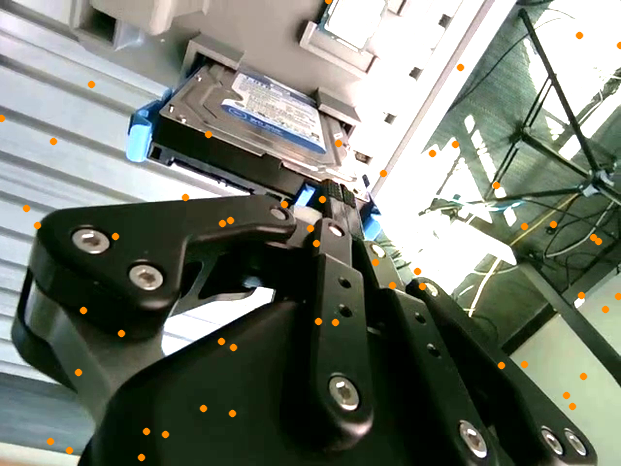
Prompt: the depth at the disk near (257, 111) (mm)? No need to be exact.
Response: 207

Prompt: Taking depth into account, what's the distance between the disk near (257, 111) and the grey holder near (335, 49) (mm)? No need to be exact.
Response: 104

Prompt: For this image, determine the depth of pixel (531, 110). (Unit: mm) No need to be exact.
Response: 1161

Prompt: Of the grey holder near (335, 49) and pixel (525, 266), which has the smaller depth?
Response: grey holder near (335, 49)

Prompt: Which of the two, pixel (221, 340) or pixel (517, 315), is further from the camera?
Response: pixel (517, 315)

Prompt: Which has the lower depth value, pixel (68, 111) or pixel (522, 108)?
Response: pixel (68, 111)

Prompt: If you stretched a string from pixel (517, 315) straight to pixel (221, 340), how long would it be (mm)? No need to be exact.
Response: 1834

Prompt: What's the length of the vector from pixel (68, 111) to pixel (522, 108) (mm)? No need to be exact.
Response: 1241

